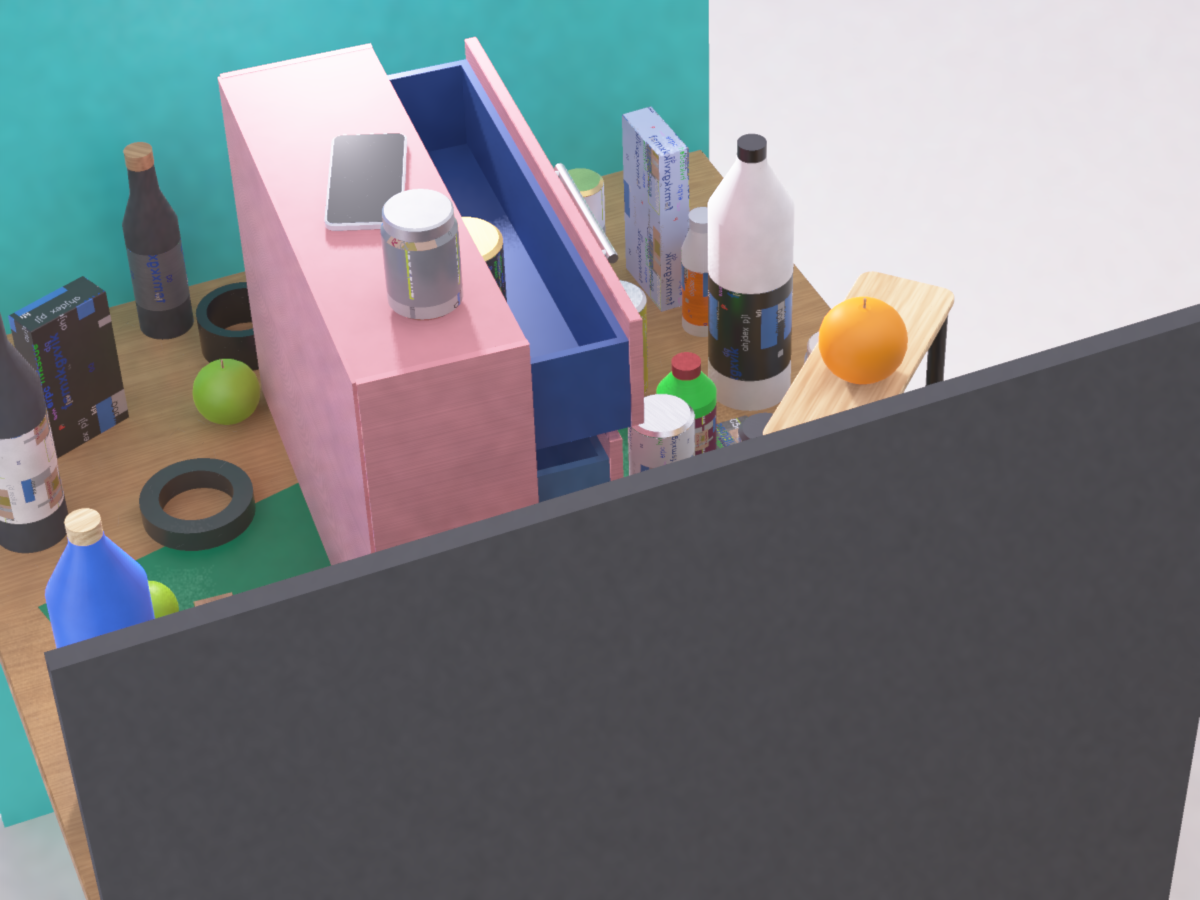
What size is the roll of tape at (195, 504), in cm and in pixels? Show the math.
True size: about 11.3 cm
Edges: (141, 513), (253, 495)
Size in pixels = sqrt((253 - 141)^2 + (513 - 495)^2) = 113 px
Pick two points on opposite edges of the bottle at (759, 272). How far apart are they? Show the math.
True size: about 8.6 cm
Edges: (708, 272), (792, 272)
Size in pixels = 792 - 708 = 84 px
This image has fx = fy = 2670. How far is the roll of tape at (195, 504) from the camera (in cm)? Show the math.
Distance from the camera = focal length * true size / size in pixels = 2670 * 11.3 / 113 = 267.0 cm
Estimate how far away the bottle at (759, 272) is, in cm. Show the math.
Distance from the camera = focal length * true size / size in pixels = 2670 * 8.6 / 84 = 273.4 cm
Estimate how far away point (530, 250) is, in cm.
258.0
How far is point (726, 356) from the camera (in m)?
2.790
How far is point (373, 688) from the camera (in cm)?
198.5
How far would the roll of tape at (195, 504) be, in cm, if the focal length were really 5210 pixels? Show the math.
Distance from the camera = focal length * true size / size in pixels = 5210 * 11.3 / 113 = 521.0 cm
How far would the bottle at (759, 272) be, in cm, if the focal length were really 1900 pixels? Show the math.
Distance from the camera = focal length * true size / size in pixels = 1900 * 8.6 / 84 = 194.5 cm
